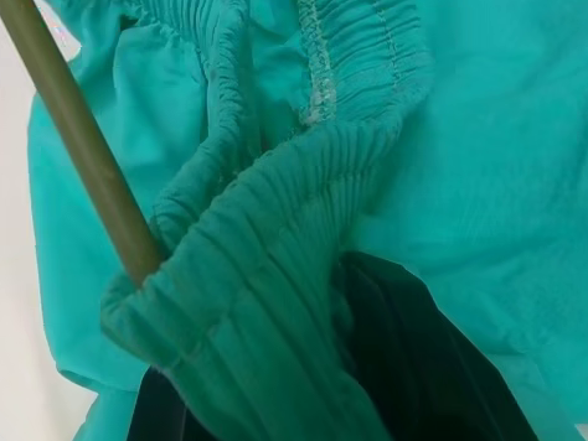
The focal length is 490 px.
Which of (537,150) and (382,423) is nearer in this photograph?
(382,423)

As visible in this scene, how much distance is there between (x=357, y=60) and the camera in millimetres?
109

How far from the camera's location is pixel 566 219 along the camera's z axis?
10.4 cm

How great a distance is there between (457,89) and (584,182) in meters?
0.034

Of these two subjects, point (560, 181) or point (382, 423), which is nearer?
point (382, 423)

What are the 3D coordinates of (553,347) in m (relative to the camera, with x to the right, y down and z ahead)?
(0.053, 0.026, 0.102)

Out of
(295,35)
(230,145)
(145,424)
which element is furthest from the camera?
(295,35)

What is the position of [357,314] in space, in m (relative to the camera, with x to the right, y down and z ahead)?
(0.009, 0.014, 0.073)

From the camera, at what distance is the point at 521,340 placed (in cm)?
10.3

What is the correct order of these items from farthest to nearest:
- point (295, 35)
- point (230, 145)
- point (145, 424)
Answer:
1. point (295, 35)
2. point (230, 145)
3. point (145, 424)

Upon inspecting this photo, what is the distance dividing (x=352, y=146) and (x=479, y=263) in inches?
1.75

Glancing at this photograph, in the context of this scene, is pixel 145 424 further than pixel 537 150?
No

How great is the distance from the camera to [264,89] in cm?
11.2

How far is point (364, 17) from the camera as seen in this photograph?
111 millimetres

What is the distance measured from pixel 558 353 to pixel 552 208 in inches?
1.18

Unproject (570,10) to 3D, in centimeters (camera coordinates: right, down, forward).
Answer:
(6.6, -5.1, 12.2)

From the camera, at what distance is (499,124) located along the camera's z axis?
11.1 cm

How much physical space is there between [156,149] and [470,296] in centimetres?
7.6

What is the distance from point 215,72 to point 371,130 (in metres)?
0.037

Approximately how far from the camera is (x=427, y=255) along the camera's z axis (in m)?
0.104

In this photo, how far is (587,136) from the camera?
10.8cm

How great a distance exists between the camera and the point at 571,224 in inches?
4.10
